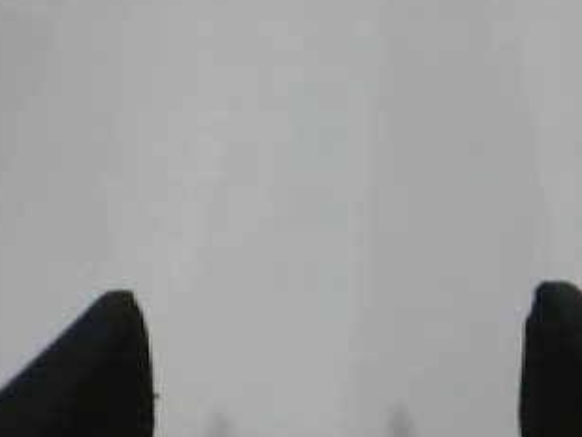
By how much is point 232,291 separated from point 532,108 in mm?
129

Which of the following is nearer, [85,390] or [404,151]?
[85,390]

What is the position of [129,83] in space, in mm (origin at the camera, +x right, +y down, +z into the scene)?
(-60, -50, 348)

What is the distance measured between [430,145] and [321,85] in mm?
49

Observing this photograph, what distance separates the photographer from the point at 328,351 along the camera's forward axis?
0.930ft

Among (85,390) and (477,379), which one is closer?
(85,390)

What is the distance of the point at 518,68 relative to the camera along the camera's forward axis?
1.123 ft

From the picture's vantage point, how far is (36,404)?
0.300 feet

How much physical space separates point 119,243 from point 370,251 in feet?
0.270

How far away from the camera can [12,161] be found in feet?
1.085

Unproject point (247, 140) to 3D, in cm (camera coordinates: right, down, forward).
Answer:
(-1.5, -2.8, 33.0)

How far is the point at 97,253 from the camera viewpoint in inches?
12.11

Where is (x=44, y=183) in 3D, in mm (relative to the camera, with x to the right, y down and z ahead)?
(-84, -12, 325)

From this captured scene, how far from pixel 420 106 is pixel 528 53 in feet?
0.164

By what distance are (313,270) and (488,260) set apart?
57mm

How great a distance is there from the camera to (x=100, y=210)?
317 mm

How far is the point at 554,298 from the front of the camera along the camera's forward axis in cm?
11.3

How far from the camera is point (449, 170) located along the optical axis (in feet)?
1.044

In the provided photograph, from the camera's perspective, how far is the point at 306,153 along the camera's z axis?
0.326 metres

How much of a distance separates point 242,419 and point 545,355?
17.5 centimetres
